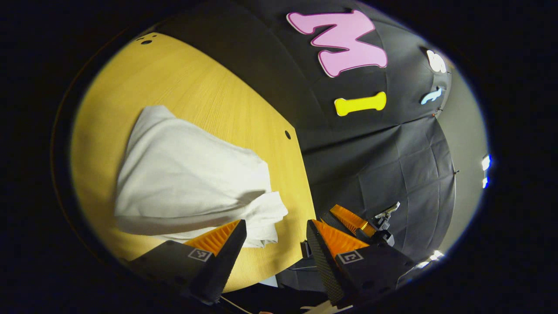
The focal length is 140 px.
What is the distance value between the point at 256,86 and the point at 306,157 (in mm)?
675

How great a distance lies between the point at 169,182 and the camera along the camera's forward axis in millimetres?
161

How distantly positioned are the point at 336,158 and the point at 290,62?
812 mm

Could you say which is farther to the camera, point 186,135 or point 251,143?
point 251,143

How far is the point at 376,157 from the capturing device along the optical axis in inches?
36.65

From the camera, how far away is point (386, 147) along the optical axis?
898 millimetres

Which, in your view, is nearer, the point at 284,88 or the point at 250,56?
the point at 250,56

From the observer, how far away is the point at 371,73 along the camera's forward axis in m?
0.38

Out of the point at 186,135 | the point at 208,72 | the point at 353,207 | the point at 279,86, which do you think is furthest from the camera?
the point at 353,207

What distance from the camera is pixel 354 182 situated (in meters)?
0.99

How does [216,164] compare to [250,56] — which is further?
[250,56]

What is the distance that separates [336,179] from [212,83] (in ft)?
3.50

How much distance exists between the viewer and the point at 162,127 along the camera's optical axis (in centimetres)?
16.4

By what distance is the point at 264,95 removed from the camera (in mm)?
560

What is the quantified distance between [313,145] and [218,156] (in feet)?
2.56

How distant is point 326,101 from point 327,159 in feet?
1.78

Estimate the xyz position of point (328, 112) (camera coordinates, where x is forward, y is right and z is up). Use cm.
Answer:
(64.8, 24.9, 27.6)

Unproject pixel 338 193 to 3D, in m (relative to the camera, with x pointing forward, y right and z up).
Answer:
(1.030, 0.474, -0.306)

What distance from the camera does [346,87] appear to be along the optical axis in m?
0.48

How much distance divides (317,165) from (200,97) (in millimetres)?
917

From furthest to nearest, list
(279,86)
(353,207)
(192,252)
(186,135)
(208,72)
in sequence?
(353,207)
(279,86)
(208,72)
(186,135)
(192,252)

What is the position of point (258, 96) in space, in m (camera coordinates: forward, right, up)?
(0.580, -0.098, 0.336)

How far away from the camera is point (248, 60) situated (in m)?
0.37
